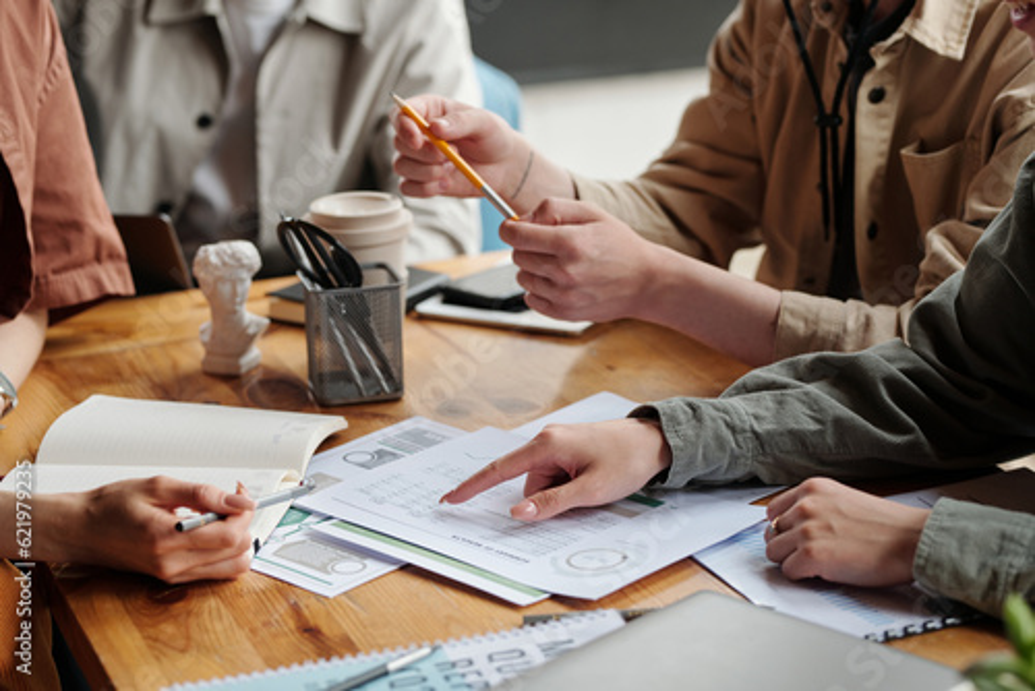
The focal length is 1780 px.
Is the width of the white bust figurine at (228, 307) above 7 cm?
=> nope
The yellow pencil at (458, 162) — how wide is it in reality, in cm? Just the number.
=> 0.8
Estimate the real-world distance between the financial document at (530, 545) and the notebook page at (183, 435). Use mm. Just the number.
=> 328
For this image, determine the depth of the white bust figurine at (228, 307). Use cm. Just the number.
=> 161.5
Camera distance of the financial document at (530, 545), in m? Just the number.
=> 1.286
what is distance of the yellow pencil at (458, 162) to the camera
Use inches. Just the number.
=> 62.2
